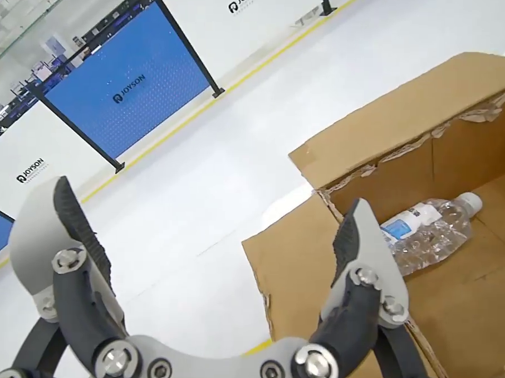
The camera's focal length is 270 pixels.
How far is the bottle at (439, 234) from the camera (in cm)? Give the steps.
Real span ≈ 7.5 cm
Opposite edges: (424, 201), (449, 255)
Span in the image = √((449 - 424)² + (255 - 201)²) = 60 px
Distance from the camera = focal length · real span / span in the image = 270 · 7.5 / 60 = 33.8 cm
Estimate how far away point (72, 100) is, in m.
2.634
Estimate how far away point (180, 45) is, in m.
2.604
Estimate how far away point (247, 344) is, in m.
1.098
